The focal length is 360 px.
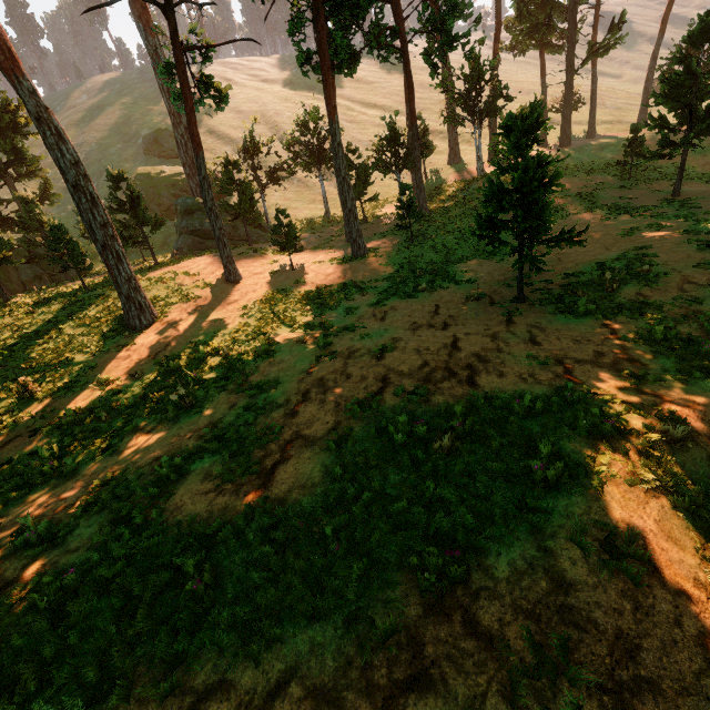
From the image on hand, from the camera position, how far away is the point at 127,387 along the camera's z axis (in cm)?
1176

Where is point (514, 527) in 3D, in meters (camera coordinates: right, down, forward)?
(2.11, 2.29, 4.71)

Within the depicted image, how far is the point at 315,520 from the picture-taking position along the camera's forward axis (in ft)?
18.4

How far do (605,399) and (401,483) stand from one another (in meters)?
4.35

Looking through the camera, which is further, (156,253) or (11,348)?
(156,253)

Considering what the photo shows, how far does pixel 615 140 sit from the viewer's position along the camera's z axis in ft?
105

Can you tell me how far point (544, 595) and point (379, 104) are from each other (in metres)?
68.2

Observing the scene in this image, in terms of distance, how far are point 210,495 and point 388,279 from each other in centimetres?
1511

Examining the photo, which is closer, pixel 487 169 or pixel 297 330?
pixel 297 330

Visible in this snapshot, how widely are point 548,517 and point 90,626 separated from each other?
6408 mm

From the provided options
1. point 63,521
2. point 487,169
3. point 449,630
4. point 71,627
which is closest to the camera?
point 449,630

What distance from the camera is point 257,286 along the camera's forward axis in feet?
63.0

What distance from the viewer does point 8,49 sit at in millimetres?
11211

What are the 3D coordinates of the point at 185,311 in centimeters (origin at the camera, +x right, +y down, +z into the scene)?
(-782, -203, 1641)

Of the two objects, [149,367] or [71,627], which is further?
[149,367]

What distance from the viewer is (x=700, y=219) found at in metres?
16.4

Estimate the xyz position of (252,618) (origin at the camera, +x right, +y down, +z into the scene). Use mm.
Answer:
(-1297, 3331, 4488)

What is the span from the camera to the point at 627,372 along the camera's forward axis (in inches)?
308

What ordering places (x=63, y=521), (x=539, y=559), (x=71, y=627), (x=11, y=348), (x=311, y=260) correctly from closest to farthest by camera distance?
(x=539, y=559) → (x=71, y=627) → (x=63, y=521) → (x=11, y=348) → (x=311, y=260)

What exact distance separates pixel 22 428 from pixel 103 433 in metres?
2.80

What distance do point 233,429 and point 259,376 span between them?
9.04 feet

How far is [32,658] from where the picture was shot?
4602 mm

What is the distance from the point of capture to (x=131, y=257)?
1363 inches
